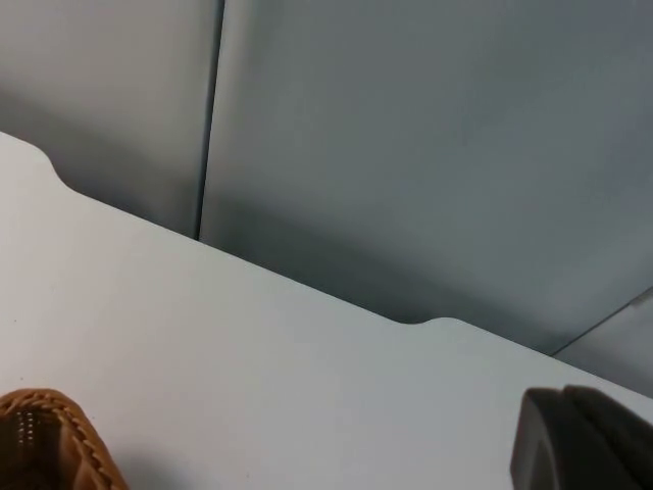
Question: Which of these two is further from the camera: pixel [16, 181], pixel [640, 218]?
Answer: pixel [16, 181]

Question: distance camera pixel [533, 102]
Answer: 41.3cm

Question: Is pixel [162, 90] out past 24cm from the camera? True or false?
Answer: true

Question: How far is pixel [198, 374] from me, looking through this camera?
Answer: 51.2cm

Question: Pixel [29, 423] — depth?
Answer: 43.3cm

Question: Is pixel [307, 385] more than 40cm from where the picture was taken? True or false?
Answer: true

